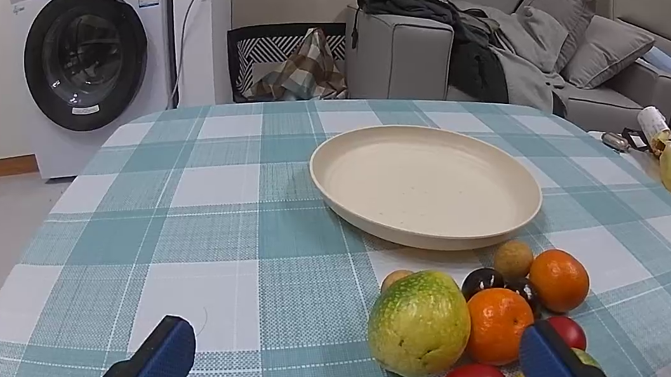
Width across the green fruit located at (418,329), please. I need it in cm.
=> 5
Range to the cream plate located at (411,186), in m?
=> 0.34
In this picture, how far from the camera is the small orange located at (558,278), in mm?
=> 206
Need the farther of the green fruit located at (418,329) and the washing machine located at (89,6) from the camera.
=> washing machine
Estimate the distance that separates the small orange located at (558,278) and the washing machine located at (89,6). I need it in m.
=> 1.32
